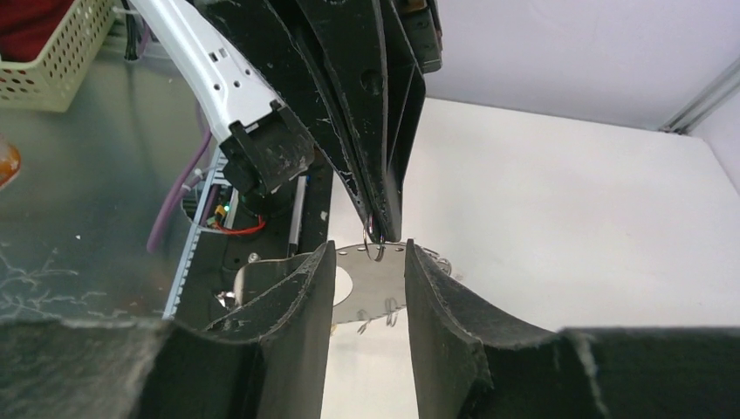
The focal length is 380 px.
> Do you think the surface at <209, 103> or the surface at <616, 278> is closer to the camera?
the surface at <209, 103>
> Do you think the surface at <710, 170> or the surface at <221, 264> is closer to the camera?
the surface at <221, 264>
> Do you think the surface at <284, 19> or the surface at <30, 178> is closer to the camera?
the surface at <284, 19>
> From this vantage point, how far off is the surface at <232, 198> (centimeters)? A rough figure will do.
49 cm
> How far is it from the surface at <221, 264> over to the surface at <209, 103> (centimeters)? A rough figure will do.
18 cm
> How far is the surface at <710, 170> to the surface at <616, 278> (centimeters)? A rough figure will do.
36 cm
